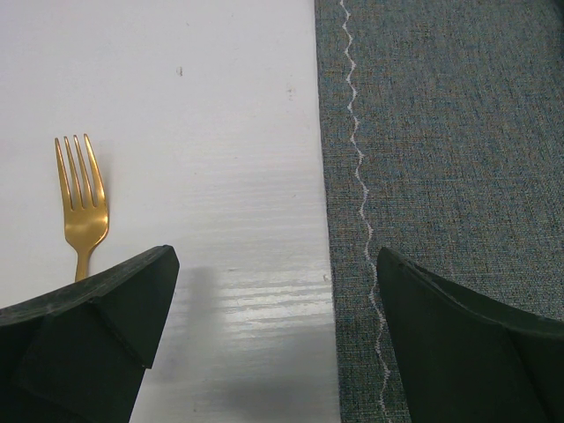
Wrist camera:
With respect to the fingers, the gold fork is located on the left.
Measured along the approach axis, the fingertips are short of the gold fork by 4 cm.
